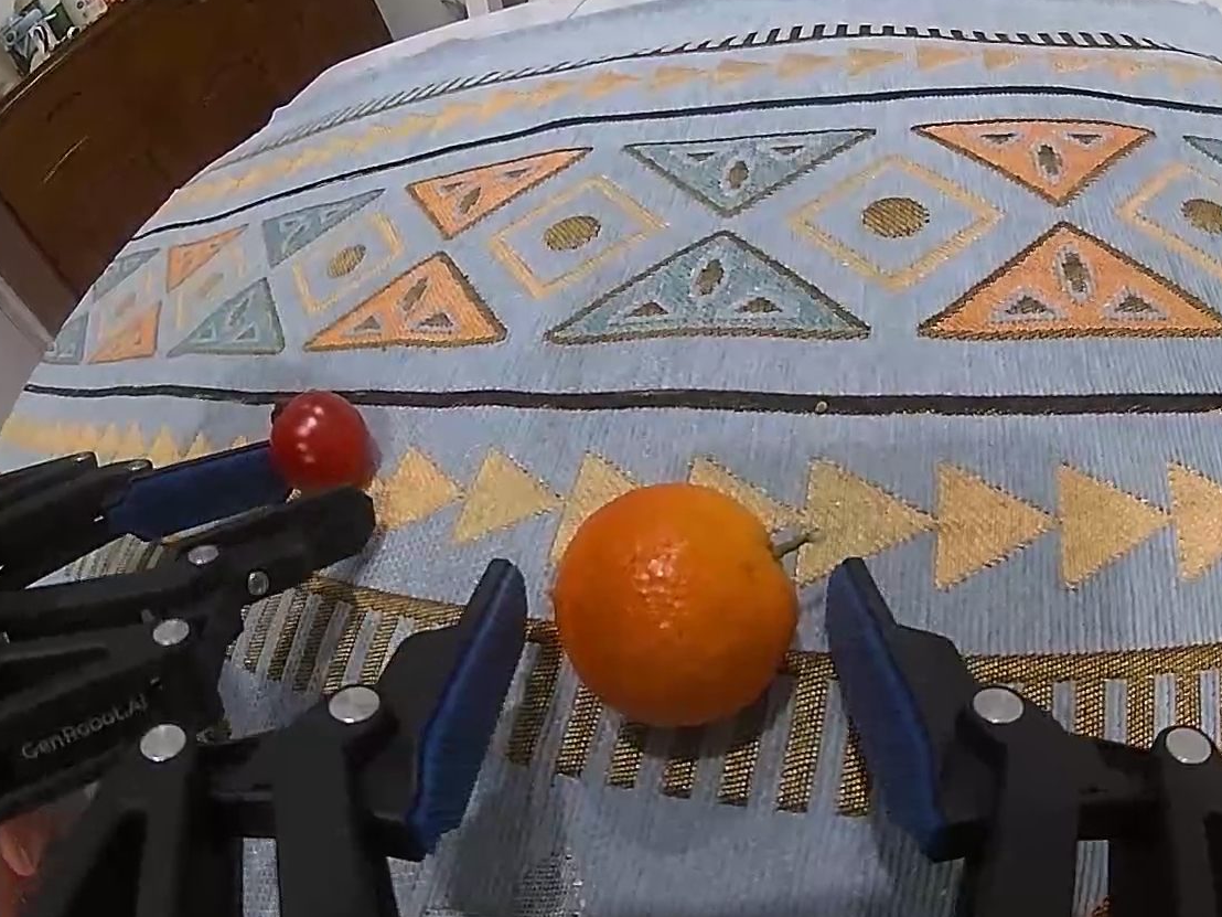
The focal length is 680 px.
Input: When the orange at x=674, y=600 is the comparison point, does the wooden sideboard at x=154, y=84 sit farther from the camera or closer to it?
Output: farther
Input: Direction check: does moving the tomato at x=322, y=439 to the orange at x=674, y=600 mean going left or right in the image?
Output: right
Input: So to get the tomato at x=322, y=439 to the wooden sideboard at x=154, y=84, are we moving it closer to the camera or farther from the camera?
Output: farther
Input: Going by the photo, to move the wooden sideboard at x=154, y=84 to where the orange at x=674, y=600 is, would you go right or left?
Output: right
Input: Looking at the gripper camera image, is the orange at x=674, y=600 narrower than 2 centimetres?
Output: Nope.
Input: To reach the orange at x=674, y=600, which vertical direction in the picture must the tomato at x=322, y=439 travel?
Output: down
Input: On screen, is the wooden sideboard at x=154, y=84 positioned down or up compared with the orange at x=674, y=600?
Output: up
